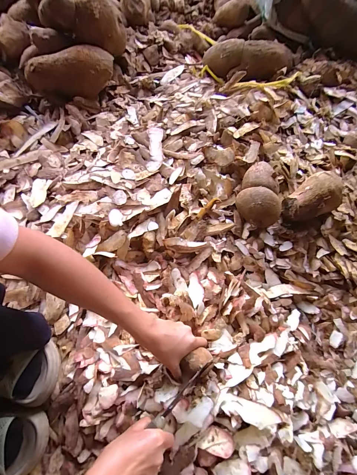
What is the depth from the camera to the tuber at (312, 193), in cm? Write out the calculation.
Edges: (282, 208), (343, 184)
Physical span parallel to the image plane ~ 14.0 cm
Span in pixels = sqrt((343 - 282)**2 + (208 - 184)**2) = 66 px
Focal length ~ 240 px
Depth = focal length * physical span / span in pixels = 240 * 14.0 / 66 = 50.9 cm
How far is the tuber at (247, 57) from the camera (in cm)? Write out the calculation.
Edges: (202, 57), (293, 62)
Physical span parallel to the image plane ~ 28.5 cm
Span in pixels = sqrt((293 - 202)**2 + (62 - 57)**2) = 91 px
Depth = focal length * physical span / span in pixels = 240 * 28.5 / 91 = 75.2 cm
